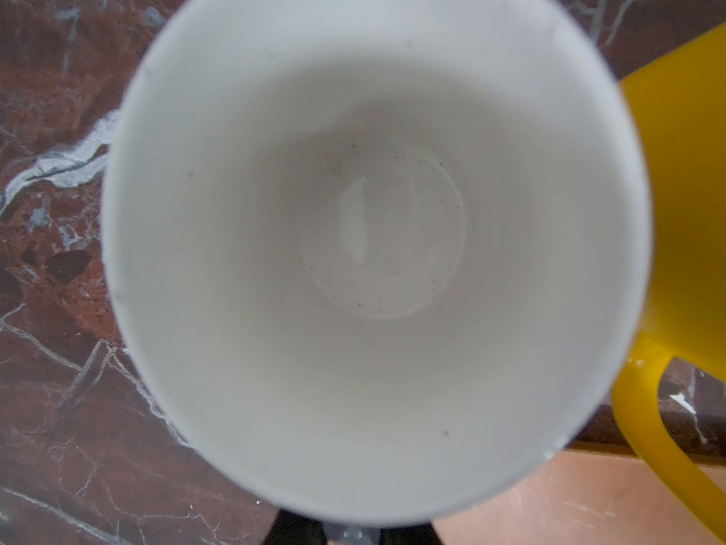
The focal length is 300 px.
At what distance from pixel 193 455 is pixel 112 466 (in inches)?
2.20

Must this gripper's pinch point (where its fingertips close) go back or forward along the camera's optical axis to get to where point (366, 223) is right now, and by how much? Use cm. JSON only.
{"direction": "forward", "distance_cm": 3.1}

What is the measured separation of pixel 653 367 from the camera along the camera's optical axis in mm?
107

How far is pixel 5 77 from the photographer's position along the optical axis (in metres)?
0.137

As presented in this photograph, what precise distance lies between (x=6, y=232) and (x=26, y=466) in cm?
14.0

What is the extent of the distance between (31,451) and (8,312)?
0.086 meters

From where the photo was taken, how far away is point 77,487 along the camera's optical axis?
7.28 inches

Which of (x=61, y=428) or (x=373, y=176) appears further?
(x=61, y=428)

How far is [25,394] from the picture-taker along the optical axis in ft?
0.571

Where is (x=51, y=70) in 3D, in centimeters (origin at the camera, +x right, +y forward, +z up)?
(-14.2, 13.4, 8.6)

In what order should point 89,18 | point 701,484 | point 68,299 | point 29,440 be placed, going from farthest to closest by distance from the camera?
point 29,440 → point 68,299 → point 89,18 → point 701,484

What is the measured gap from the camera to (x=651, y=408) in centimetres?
10.2

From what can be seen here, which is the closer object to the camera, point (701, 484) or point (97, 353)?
point (701, 484)

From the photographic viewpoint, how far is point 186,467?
0.173 m

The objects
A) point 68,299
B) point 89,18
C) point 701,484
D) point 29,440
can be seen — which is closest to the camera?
point 701,484

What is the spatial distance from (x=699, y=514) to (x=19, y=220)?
284mm

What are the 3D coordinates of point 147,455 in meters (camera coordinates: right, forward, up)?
(-0.126, 0.174, -0.099)

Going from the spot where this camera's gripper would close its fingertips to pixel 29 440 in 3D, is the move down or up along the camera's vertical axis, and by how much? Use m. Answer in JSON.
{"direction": "down", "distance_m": 0.046}

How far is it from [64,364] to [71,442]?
1.91 inches

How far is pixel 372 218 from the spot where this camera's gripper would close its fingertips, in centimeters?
7.8

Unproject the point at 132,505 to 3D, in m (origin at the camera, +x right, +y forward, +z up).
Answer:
(-0.142, 0.183, -0.133)

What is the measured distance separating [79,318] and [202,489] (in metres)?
0.113

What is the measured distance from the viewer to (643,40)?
112 mm

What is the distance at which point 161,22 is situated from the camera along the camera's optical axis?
12.6 centimetres

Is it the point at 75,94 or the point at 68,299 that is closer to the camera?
the point at 75,94

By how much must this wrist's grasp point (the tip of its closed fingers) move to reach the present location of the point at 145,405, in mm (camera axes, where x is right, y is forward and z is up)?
(-118, 73, -19)

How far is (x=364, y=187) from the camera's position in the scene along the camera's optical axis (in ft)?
0.401
